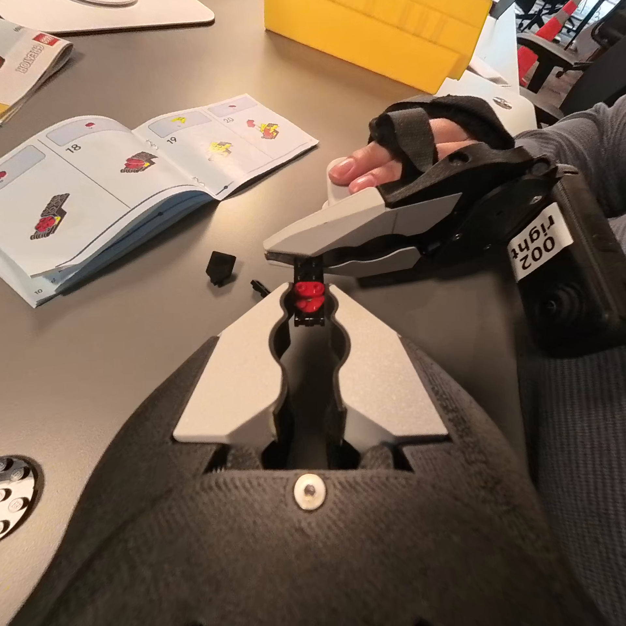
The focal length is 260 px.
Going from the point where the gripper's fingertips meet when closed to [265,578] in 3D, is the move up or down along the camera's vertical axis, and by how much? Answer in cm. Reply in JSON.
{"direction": "down", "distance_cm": 5.6}

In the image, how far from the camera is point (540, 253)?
15.2cm

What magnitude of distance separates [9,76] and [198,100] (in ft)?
0.464

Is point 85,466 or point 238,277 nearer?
point 85,466

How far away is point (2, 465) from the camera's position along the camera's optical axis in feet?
0.359

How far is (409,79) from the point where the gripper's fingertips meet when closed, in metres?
0.424

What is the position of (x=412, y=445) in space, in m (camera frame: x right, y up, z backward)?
(0.024, -0.032, -0.062)

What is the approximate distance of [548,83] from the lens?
2670 millimetres

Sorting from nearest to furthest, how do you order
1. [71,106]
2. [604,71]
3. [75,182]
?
1. [75,182]
2. [71,106]
3. [604,71]

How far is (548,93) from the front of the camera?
8.320 feet

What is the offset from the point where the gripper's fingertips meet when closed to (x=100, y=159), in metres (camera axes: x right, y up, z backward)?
(-0.140, 0.086, -0.020)

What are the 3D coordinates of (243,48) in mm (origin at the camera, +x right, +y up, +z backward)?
(-88, 335, -332)

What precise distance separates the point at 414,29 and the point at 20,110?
0.434 metres

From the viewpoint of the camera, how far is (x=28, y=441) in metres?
0.118

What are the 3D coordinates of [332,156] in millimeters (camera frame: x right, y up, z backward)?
(20, 161, -270)

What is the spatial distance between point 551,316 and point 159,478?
7.29 inches

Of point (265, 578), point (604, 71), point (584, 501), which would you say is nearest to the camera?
point (265, 578)

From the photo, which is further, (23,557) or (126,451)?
(23,557)

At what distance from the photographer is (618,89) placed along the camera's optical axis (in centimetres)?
75.5

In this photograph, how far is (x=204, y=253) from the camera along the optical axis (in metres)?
0.184

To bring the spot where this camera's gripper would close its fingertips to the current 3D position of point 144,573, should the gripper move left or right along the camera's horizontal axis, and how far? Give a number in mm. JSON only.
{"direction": "left", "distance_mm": 26}

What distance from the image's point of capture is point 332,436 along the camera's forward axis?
0.485ft

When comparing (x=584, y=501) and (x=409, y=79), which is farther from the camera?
(x=409, y=79)

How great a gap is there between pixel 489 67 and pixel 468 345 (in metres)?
0.729

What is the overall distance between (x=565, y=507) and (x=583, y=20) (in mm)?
5739

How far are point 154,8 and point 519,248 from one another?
0.485 meters

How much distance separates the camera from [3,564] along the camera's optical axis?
10.0cm
